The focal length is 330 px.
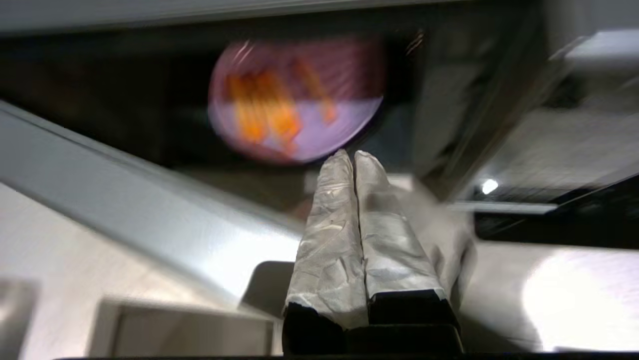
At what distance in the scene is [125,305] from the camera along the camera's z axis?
1.436 feet

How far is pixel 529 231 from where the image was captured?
34.0cm

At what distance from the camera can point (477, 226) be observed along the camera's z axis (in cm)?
35.3
